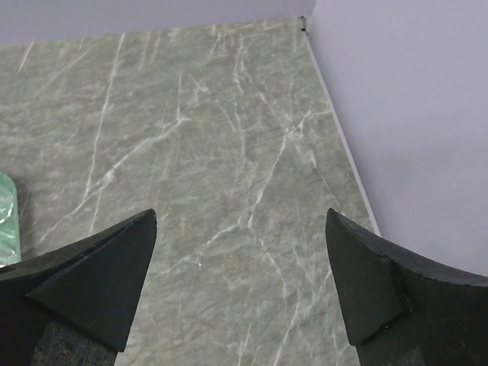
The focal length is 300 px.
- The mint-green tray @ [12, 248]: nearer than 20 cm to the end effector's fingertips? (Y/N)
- N
